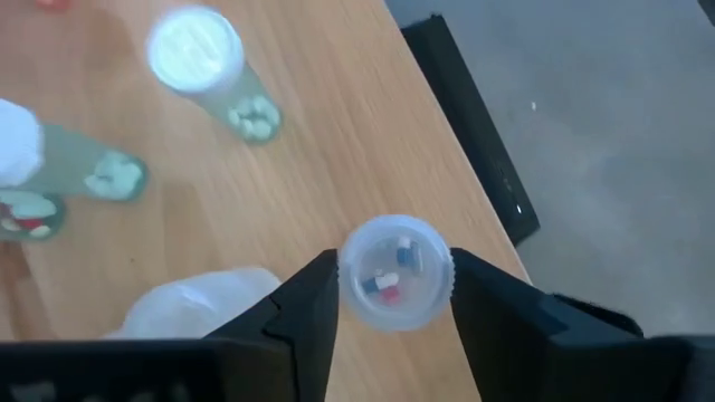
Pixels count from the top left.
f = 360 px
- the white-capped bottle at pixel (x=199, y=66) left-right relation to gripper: left
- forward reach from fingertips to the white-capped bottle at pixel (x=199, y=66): 14 millimeters
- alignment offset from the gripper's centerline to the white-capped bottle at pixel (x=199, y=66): 58 millimeters to the left / 56 millimeters up
